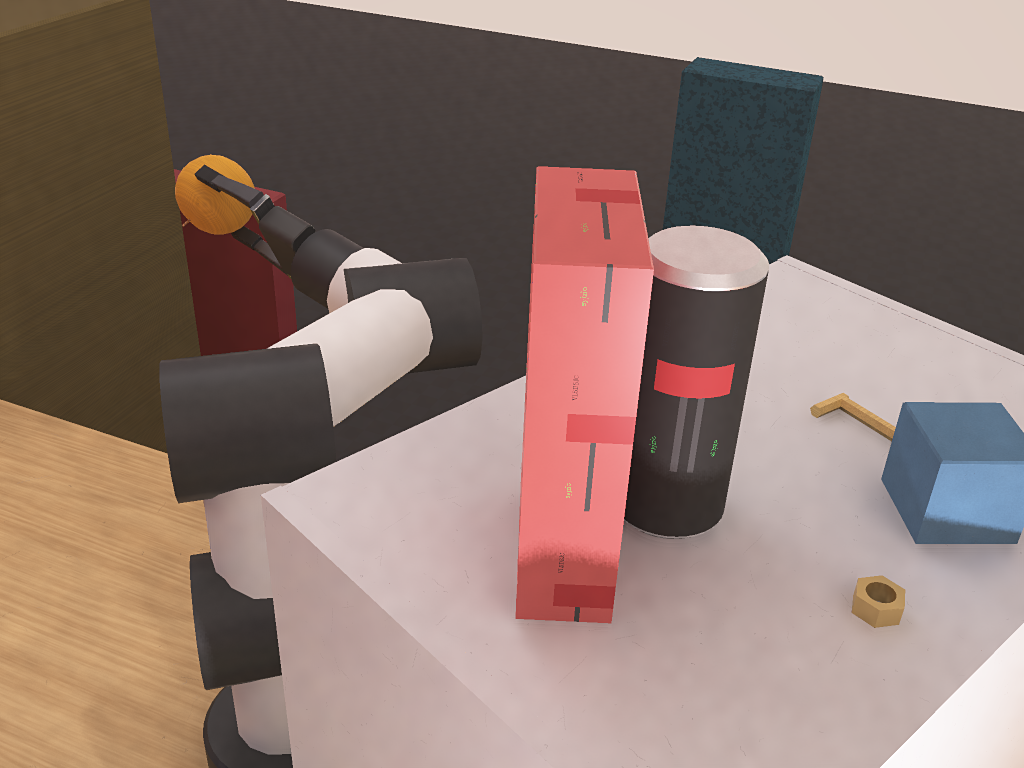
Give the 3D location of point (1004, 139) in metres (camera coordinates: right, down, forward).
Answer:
(1.941, -0.964, 4.183)

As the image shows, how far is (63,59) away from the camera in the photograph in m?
1.379

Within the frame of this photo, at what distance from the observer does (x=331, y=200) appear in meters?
3.450

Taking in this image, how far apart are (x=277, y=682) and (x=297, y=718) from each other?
9.95 inches

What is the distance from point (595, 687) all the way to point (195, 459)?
39.6 centimetres

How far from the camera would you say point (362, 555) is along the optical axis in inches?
18.30

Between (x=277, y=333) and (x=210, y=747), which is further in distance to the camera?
(x=277, y=333)

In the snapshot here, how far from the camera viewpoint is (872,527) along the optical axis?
1.618ft

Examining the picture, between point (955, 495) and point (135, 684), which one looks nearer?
point (955, 495)

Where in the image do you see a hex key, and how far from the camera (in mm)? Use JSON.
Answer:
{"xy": [855, 413], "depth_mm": 565}

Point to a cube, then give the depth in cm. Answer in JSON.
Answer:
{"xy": [957, 473], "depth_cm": 46.1}

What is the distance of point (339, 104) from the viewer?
4.254 meters

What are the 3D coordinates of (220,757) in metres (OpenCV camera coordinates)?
(-0.233, 0.299, 0.849)

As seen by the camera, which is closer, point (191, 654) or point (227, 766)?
point (227, 766)

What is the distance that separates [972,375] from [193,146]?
359.8cm

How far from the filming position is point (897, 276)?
312.9cm

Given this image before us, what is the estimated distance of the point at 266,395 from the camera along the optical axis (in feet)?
2.369

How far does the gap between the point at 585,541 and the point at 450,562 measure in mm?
78

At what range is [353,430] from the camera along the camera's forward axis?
238.0 cm
